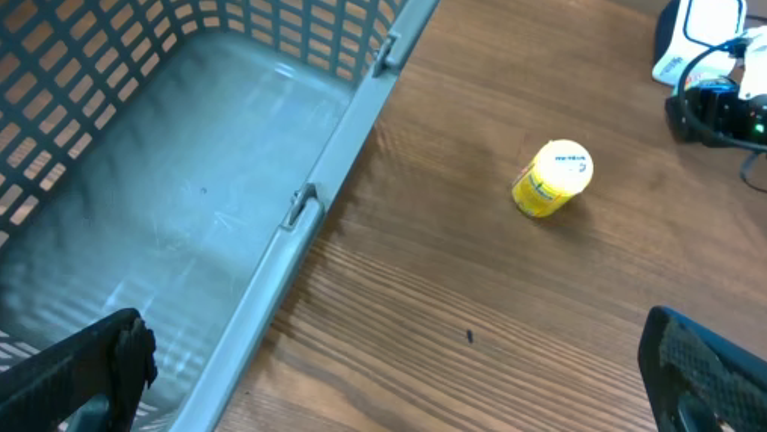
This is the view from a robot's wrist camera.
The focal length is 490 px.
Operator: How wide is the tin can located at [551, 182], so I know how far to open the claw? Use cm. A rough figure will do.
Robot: 5 cm.
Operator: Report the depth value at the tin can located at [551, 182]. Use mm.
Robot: 483 mm.
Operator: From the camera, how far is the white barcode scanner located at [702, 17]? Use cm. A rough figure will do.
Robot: 64 cm.
